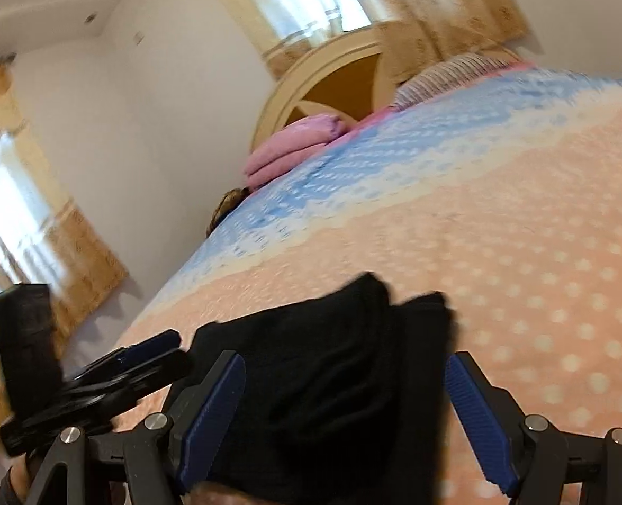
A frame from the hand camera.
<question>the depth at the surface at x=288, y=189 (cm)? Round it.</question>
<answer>114 cm</answer>
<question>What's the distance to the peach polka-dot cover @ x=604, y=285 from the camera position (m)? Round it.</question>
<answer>0.12 m</answer>
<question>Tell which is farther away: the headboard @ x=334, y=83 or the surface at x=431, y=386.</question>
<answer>the headboard @ x=334, y=83</answer>
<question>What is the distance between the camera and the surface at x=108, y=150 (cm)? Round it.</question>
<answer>185 cm</answer>
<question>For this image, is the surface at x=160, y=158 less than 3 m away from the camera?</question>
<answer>yes</answer>
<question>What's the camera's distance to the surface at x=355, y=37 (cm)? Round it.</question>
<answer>153 cm</answer>
